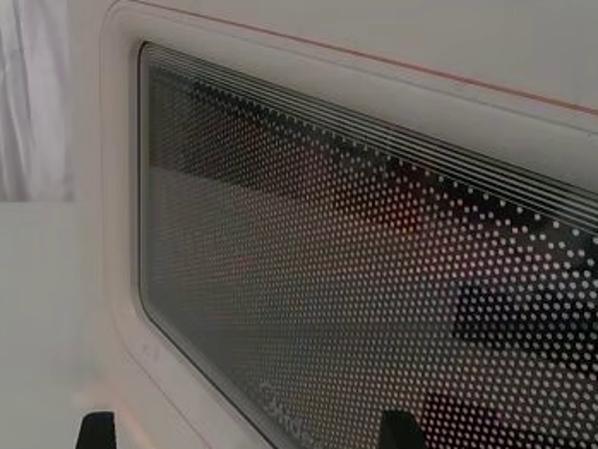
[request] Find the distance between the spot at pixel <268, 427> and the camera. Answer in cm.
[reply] approximately 25.1 cm
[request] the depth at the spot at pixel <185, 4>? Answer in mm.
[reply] approximately 226 mm
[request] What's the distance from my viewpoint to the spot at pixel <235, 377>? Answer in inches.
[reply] approximately 10.4 in
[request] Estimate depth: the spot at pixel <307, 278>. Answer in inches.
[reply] approximately 8.6 in
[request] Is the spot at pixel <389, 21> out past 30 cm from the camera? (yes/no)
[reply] no
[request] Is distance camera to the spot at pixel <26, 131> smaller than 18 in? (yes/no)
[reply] no
